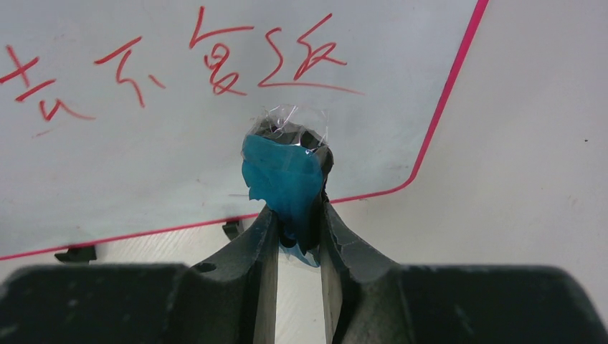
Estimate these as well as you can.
From this vantage point, how far off is the surface at (320, 304)?
1. 32.8 cm
2. 19.4 cm
1
Can you tell if the surface at (15, 231) is closer to the camera than the surface at (231, 97)?
1. No
2. Yes
1
how far past the surface at (450, 41) is the surface at (579, 87), depth-wise
1. 9.0 cm
2. 4.8 cm
3. 16.8 cm
3
Pick the nearer of the surface at (214, 327) and the surface at (350, 109).
1. the surface at (350, 109)
2. the surface at (214, 327)
2
